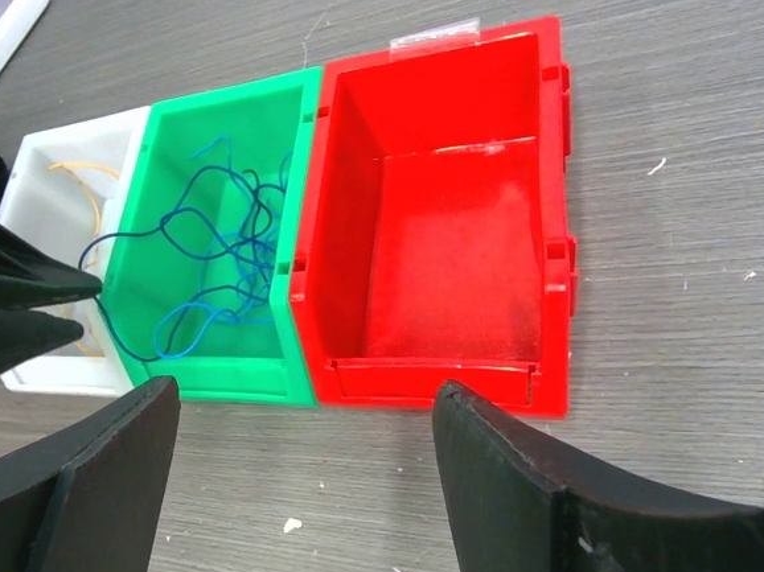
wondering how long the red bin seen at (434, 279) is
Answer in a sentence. Along its longest axis, the red bin seen at (434, 279) measures 180 mm.
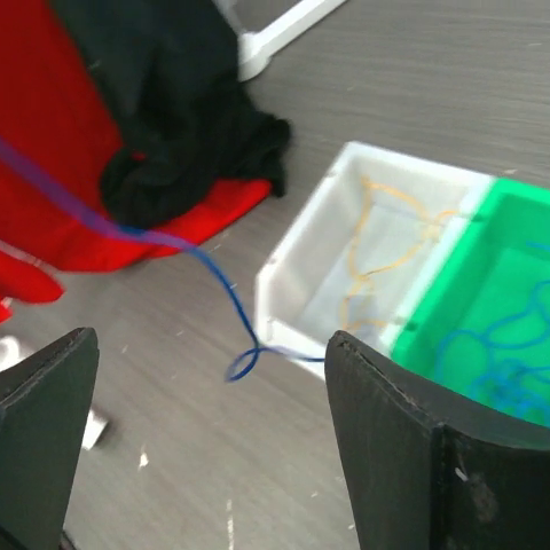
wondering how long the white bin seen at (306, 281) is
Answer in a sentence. Along its longest axis, the white bin seen at (306, 281) measures 175 mm.
